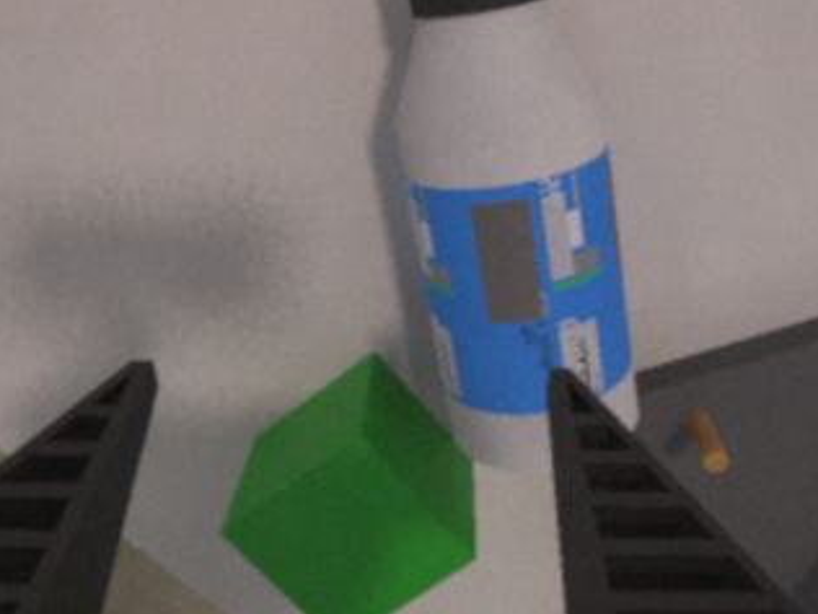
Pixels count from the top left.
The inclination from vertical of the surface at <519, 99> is 64°.
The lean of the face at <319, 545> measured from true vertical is 90°.
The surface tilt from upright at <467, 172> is 69°.
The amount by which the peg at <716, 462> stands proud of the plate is 0.8 inches.
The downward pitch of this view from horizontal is 66°.
